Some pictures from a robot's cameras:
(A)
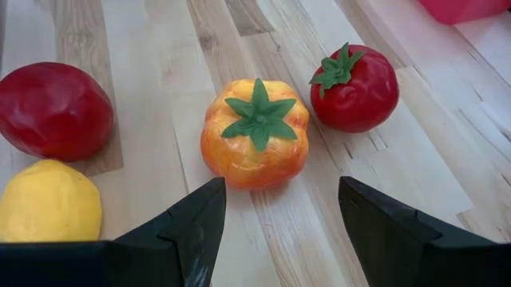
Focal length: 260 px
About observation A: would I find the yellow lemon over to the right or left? left
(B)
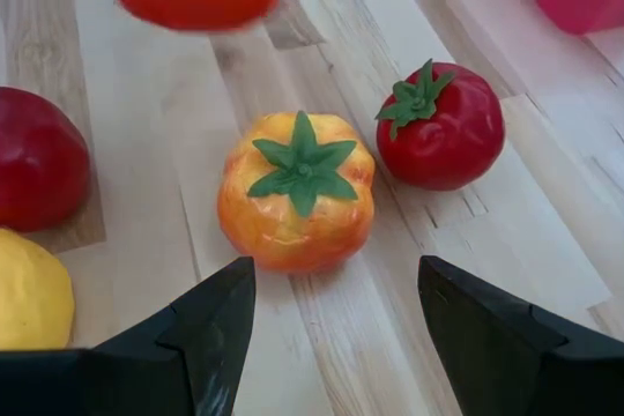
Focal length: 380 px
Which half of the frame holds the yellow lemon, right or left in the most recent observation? left
